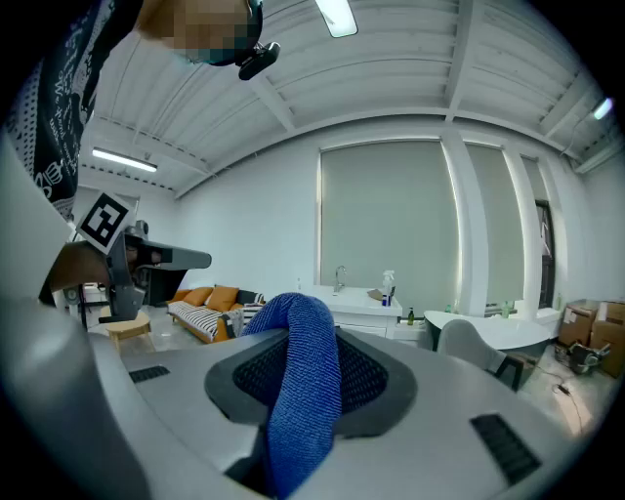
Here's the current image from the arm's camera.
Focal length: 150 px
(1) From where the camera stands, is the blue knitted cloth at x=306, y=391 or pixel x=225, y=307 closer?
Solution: blue knitted cloth at x=306, y=391
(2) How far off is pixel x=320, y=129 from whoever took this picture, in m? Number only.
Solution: 1.626
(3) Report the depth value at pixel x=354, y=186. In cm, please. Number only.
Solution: 159.3
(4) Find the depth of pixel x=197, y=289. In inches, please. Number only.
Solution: 79.7
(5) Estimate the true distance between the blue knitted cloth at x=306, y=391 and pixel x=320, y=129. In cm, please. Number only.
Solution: 238.5
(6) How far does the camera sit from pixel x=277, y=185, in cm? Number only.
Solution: 184.0
